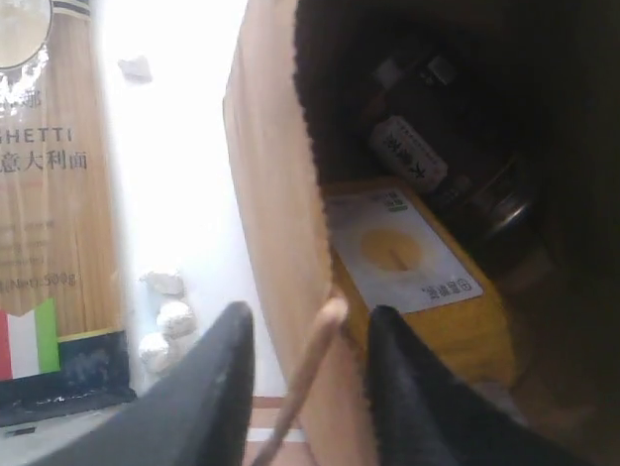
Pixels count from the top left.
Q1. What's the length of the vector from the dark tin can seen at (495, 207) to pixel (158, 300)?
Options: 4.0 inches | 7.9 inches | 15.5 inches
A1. 7.9 inches

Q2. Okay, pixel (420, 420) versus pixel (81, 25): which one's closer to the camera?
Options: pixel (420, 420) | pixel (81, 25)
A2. pixel (420, 420)

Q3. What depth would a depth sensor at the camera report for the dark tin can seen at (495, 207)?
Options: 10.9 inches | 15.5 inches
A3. 10.9 inches

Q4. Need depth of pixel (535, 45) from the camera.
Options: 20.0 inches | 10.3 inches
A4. 10.3 inches

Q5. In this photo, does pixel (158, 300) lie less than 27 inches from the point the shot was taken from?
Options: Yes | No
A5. Yes

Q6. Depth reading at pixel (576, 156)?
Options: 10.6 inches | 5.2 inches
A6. 10.6 inches

